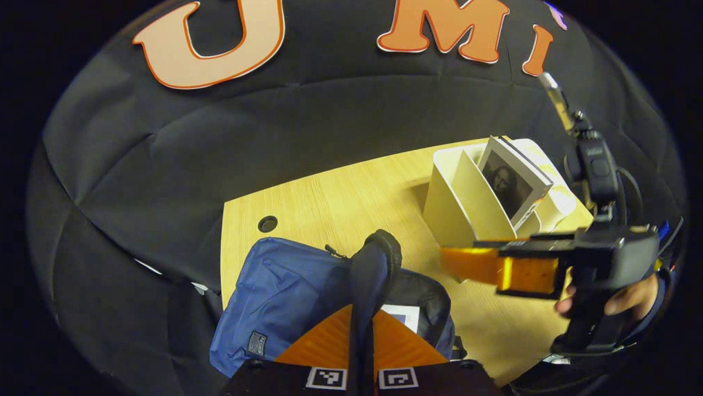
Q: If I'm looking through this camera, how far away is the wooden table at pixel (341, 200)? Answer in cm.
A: Roughly 61.0 centimeters.
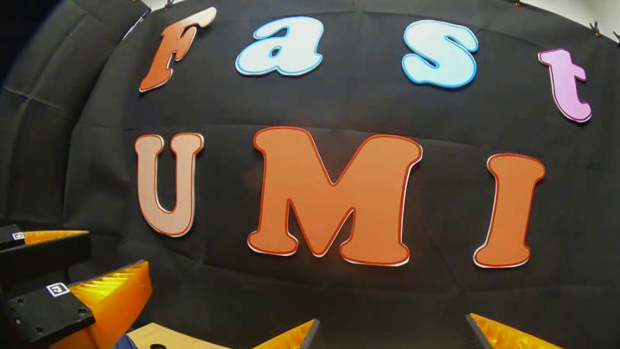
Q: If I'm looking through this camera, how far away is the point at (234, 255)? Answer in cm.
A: Roughly 64.9 centimeters.
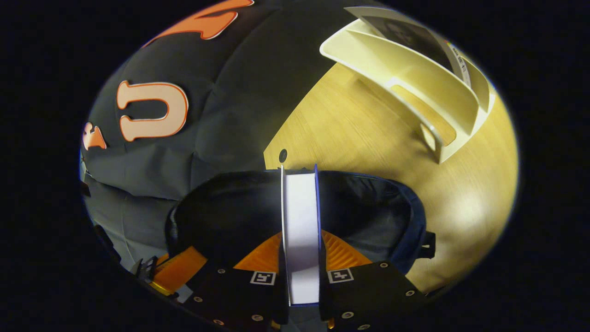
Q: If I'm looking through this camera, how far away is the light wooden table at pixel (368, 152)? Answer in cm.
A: Roughly 29.7 centimeters.
